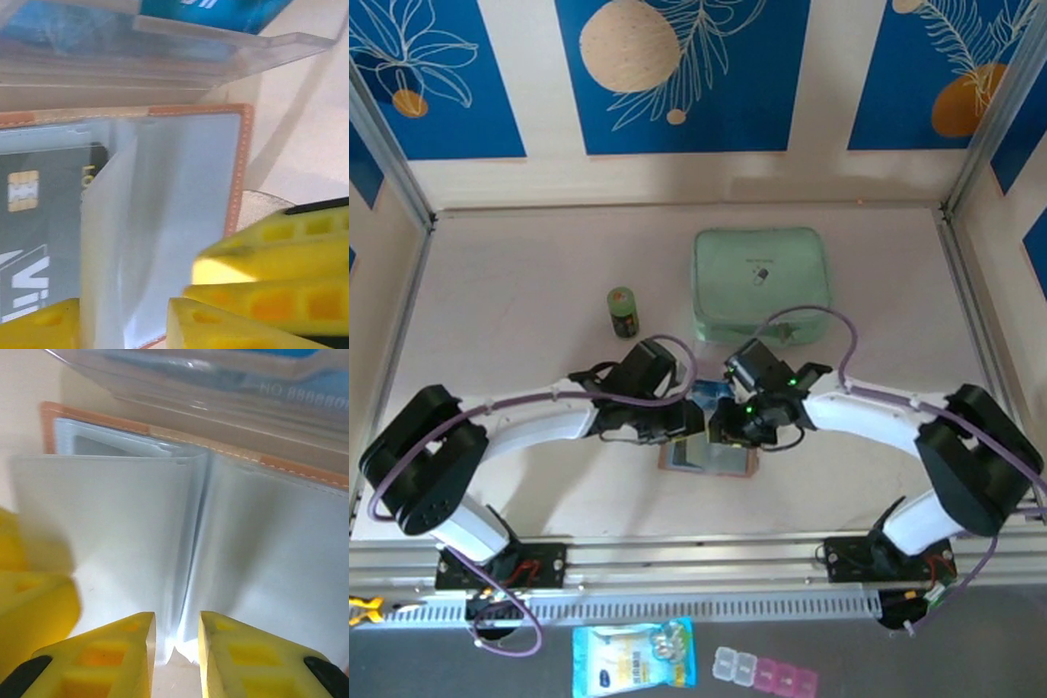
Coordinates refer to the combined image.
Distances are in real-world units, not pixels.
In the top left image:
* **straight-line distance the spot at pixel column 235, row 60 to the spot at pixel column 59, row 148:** 3.5 inches
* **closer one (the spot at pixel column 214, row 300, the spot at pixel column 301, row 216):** The spot at pixel column 214, row 300
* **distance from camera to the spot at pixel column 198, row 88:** 6.1 inches
